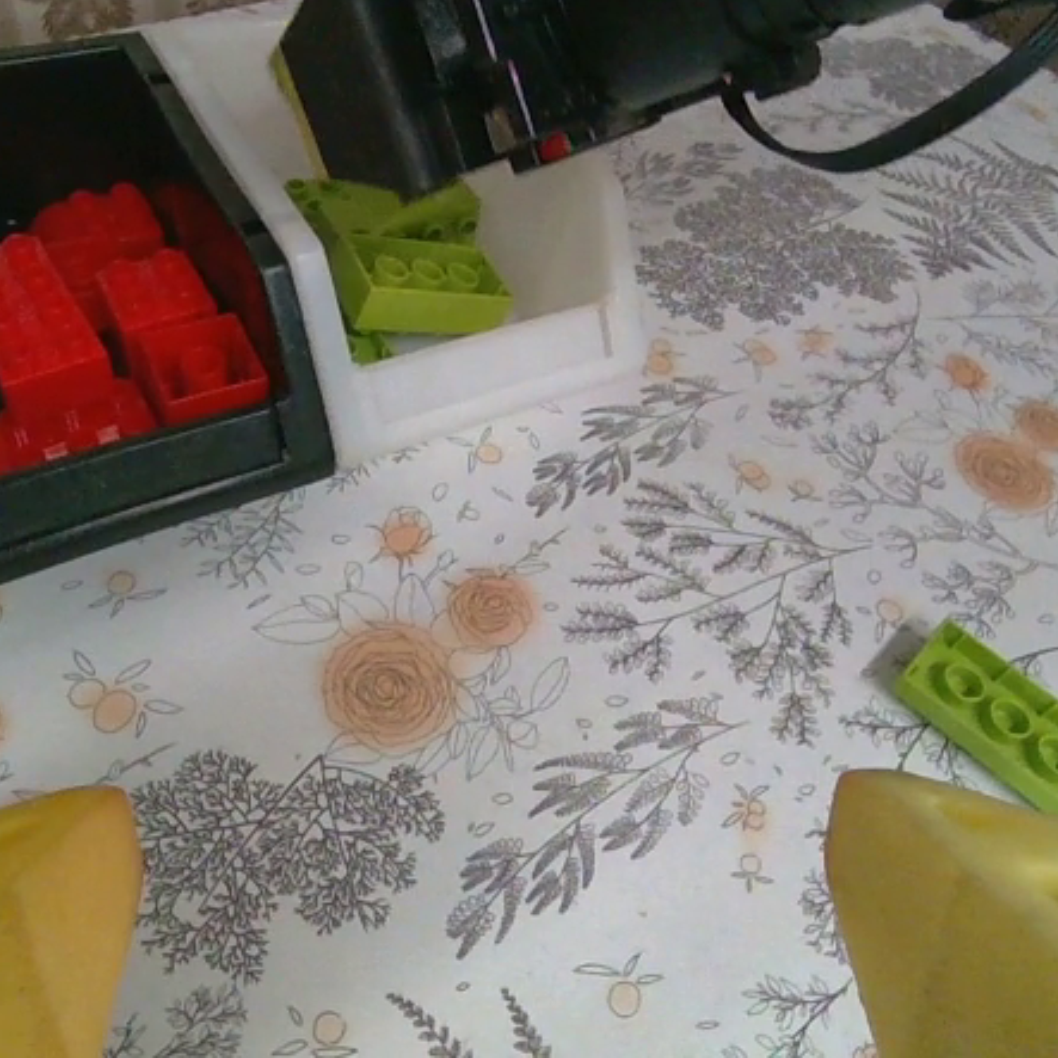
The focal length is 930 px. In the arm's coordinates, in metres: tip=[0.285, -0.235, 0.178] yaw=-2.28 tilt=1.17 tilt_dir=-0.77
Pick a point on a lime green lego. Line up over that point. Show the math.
Lime green lego: at (1025, 736)
Spot straight below the gripper: below the picture
Error right in the picture ≈ 0.187 m
Error up in the picture ≈ 0.089 m
Picture right, in the arm's axes = (cos(yaw), sin(yaw)) = (cos(-2.28), sin(-2.28)) = (-0.651, -0.759)
Picture up, in the arm's axes = (-sin(yaw), cos(yaw)) = (0.759, -0.651)
Move = error right · picture right + error up · picture up = 0.187 · (-0.651, -0.759) + 0.089 · (0.759, -0.651) = (-0.054, -0.200) m
New position = tip + move = (0.285, -0.235) + (-0.054, -0.200) = (0.231, -0.435) m
Length of the move = √((-0.054)² + (-0.200)²) = 0.207 m
Lined up before the move (within 0.02 m)? 0.207 ≥ 0.02, so no
